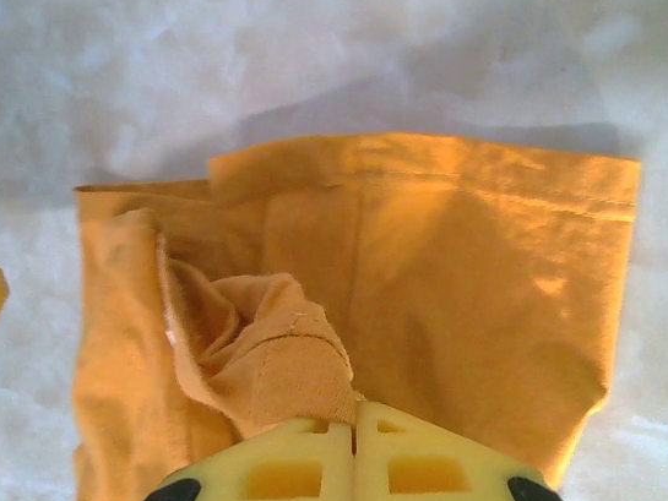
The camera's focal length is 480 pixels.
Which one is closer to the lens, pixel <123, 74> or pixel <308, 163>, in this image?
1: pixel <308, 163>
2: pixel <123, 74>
1
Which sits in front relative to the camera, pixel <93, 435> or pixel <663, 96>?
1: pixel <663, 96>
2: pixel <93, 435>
1
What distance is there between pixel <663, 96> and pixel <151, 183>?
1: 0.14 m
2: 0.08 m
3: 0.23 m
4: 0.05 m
3
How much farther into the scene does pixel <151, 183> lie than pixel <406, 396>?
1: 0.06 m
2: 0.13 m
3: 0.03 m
1
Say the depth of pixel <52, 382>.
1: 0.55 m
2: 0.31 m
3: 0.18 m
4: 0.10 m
2
